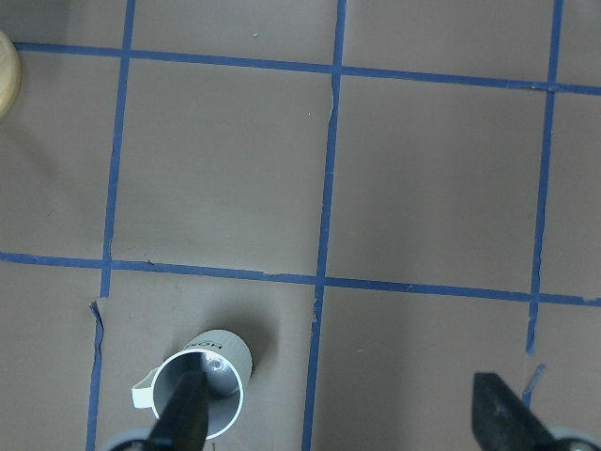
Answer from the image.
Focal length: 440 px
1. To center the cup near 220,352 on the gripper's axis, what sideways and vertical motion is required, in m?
0.090 meters left, 0.084 meters down
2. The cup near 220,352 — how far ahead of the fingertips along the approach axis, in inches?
9.0 inches
